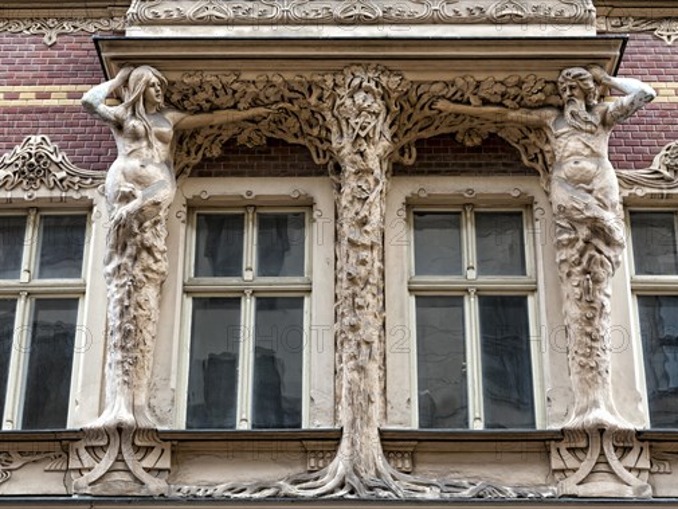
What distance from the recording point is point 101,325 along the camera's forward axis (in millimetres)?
10374

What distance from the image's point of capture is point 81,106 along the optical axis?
1145 cm

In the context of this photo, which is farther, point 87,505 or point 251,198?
point 251,198

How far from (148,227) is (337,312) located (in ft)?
5.37

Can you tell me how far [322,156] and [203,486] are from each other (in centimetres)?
298

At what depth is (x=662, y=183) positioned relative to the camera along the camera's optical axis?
35.7ft

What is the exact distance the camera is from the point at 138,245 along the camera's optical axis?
10.2 m

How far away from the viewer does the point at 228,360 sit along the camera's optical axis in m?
10.4

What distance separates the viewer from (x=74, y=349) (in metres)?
10.4

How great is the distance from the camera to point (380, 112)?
1053 cm

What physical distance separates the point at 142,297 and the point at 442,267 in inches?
97.5

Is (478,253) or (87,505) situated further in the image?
(478,253)

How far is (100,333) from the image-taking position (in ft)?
34.0

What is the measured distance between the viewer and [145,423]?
9703 millimetres

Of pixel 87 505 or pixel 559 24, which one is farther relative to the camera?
pixel 559 24

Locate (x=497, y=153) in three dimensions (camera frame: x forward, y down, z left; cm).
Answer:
(1102, -86, -135)

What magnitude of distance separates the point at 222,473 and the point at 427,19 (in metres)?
4.11

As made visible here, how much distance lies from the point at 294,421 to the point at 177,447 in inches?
38.7

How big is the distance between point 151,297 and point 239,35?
2.32 m

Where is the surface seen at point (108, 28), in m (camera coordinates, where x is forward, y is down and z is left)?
(11.82, -2.06, 2.11)

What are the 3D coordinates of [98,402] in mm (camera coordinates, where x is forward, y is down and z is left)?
(10037, 1144, 1862)
